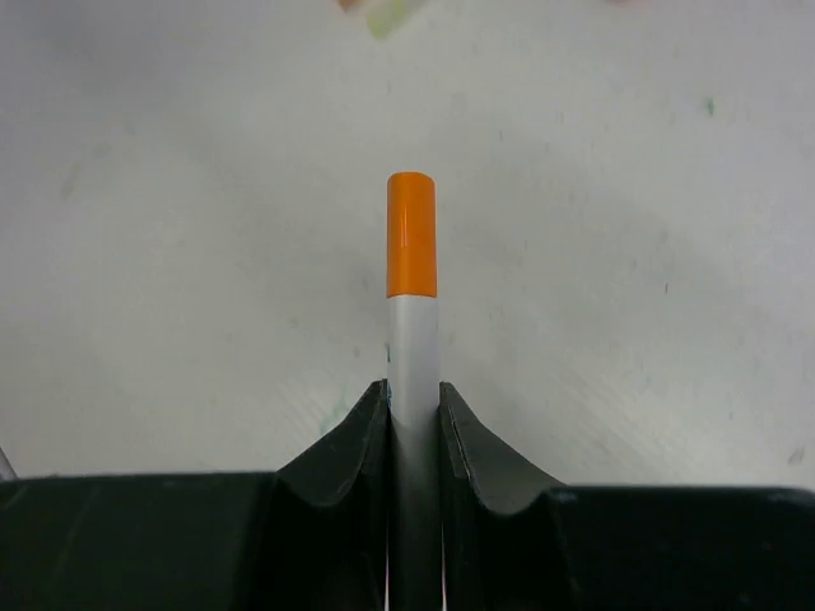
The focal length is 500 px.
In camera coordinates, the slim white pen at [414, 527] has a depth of 0.103m.
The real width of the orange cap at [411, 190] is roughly 0.011m.
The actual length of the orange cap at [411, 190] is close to 0.030m.
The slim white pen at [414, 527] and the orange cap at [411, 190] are 0.076m apart.
